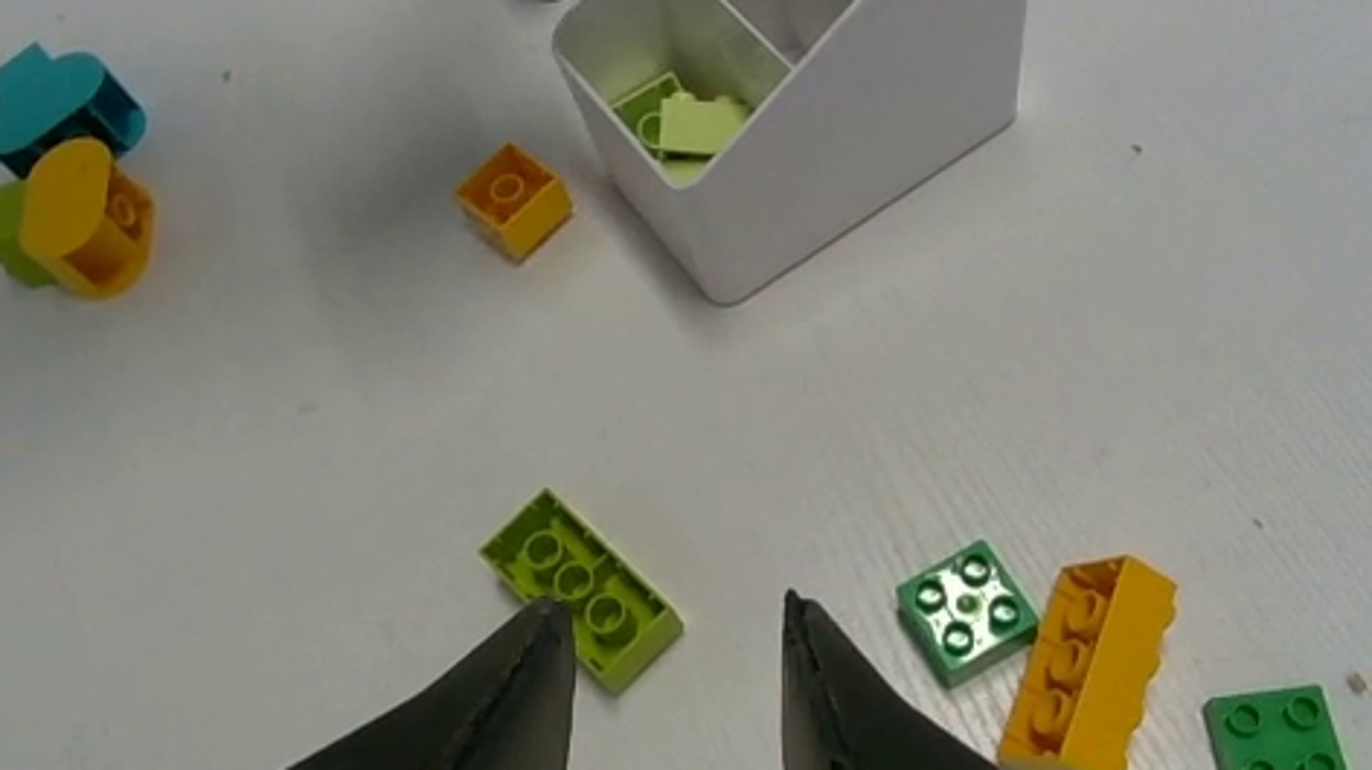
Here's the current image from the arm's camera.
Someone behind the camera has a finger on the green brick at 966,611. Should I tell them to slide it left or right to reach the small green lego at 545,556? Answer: left
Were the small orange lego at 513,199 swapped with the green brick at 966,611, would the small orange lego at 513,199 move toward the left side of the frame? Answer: no
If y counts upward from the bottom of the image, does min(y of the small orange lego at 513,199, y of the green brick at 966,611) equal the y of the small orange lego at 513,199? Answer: no
